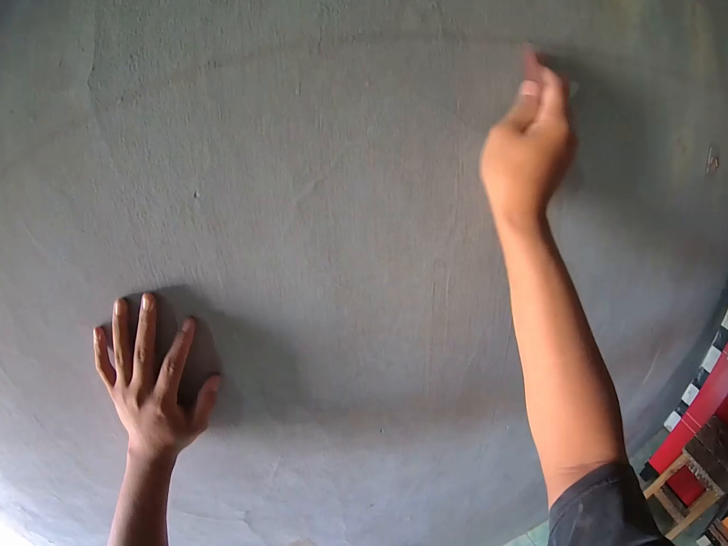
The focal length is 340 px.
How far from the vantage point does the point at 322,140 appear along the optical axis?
24.2cm

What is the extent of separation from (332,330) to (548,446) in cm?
23.1

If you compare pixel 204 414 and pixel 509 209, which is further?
pixel 204 414

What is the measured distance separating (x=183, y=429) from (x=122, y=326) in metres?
0.118

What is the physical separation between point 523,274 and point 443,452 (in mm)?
364

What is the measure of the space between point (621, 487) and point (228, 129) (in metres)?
0.407

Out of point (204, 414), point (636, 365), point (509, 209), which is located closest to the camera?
point (509, 209)

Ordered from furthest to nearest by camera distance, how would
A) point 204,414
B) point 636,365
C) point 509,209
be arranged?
1. point 636,365
2. point 204,414
3. point 509,209

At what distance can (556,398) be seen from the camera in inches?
9.32

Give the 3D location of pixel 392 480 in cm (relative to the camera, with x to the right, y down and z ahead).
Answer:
(3.8, 33.1, 47.3)

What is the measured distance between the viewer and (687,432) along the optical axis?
2.833 ft

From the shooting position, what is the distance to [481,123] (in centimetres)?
26.7

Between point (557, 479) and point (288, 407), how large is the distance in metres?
0.284

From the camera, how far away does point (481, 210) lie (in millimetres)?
310

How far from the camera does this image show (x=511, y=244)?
10.01 inches

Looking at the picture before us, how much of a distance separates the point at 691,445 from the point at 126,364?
1.465 meters

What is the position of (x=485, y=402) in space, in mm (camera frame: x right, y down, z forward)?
(173, 189, 447)

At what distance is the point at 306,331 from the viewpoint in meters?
0.312

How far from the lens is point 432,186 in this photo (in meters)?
0.284

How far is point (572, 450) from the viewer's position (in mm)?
220

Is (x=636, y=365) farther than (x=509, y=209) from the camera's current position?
Yes

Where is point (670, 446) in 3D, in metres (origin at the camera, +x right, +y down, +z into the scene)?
(1.374, 0.792, 0.919)
